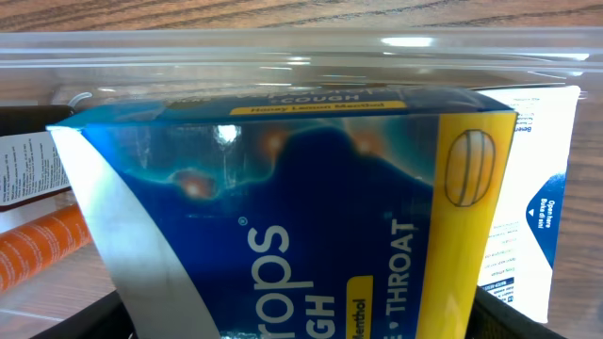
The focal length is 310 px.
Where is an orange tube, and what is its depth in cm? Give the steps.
Location: (36, 244)
Opposite edges: (25, 223), (47, 264)
Size in pixels = sqrt((47 - 25)^2 + (264 - 223)^2) = 47 px
Physical size ≈ 2.9 cm
Distance from the camera = focal length * physical size / size in pixels = 310 * 2.9 / 47 = 19.1 cm
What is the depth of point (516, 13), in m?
0.15
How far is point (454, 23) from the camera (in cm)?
15.4
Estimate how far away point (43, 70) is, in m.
0.20
